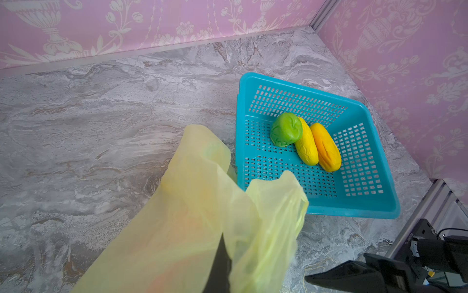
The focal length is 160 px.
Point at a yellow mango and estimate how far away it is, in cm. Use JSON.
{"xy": [329, 153], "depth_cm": 41.8}
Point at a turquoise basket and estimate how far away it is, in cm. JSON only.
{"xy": [355, 191], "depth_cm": 40.9}
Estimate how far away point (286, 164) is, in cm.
42.5
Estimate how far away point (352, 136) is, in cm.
44.2
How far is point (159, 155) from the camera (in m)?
0.345
